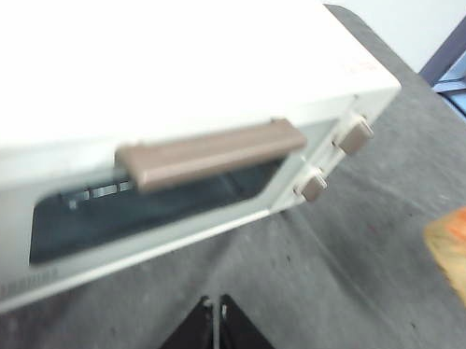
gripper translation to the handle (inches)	0.2 left, 0.5 up, 5.3 forward
